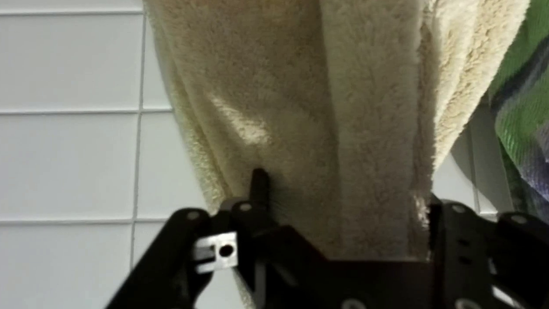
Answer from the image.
> Would the surface at (357, 207) be more than 90 mm from the camera in this shot?
A. Yes B. No
A
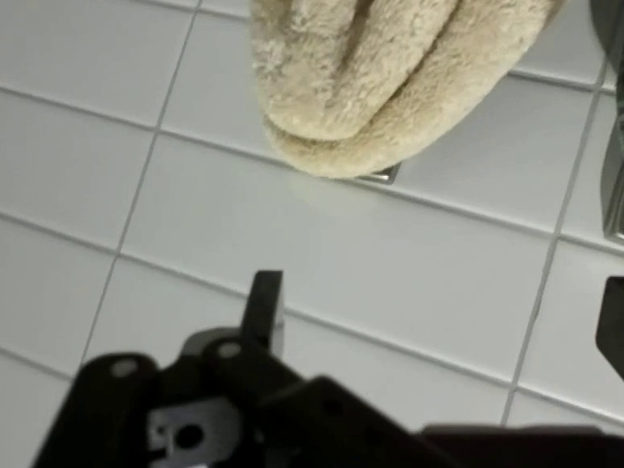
> Would the tan towel at (399, 57) be more than 100 mm from the camera in this shot?
A. No B. Yes
B
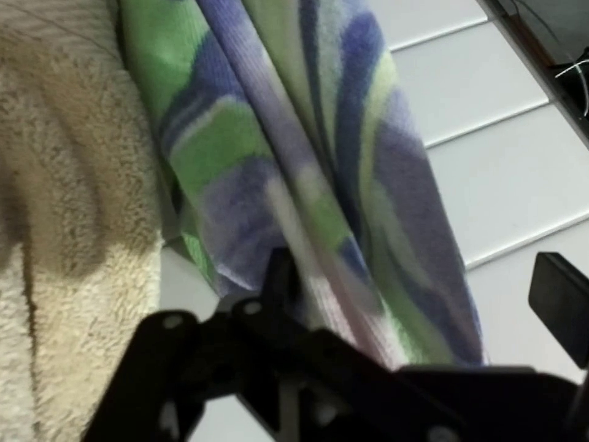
> Would the thick beige terry towel at (50, 215) be more than 400 mm from the camera in this shot?
A. No B. Yes
A
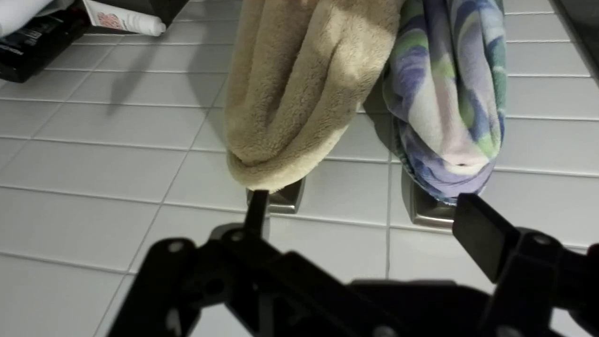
> Would the patterned towel at (450, 84) be more than 340 mm from the camera in this shot?
A. No B. Yes
A
